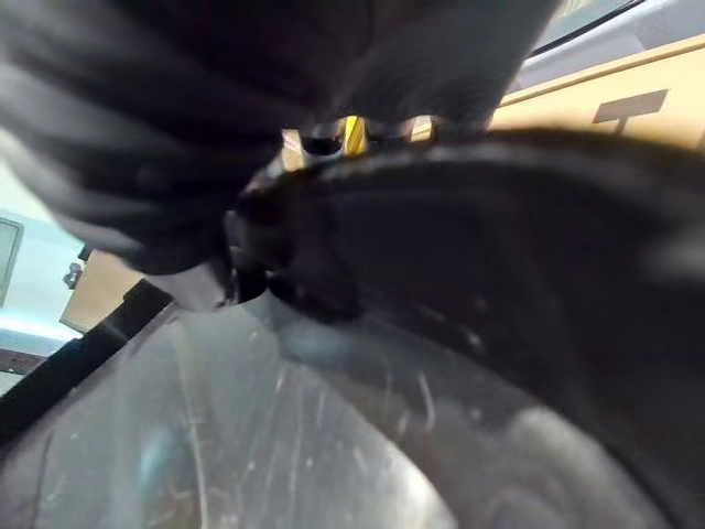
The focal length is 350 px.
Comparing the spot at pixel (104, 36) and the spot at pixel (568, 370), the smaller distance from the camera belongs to the spot at pixel (104, 36).
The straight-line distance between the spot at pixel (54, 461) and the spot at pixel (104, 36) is 120 mm.
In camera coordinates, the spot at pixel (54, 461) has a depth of 103 mm.
